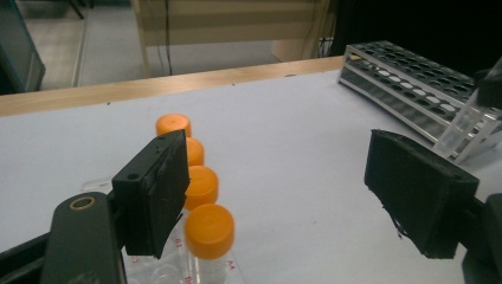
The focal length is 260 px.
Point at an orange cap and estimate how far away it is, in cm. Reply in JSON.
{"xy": [210, 220], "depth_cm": 10.7}
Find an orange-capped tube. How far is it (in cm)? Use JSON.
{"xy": [172, 122], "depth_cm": 15.7}
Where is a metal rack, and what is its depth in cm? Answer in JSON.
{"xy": [403, 77], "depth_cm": 37.8}
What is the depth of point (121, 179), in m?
0.06
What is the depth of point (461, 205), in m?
0.07
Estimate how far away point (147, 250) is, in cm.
6.8
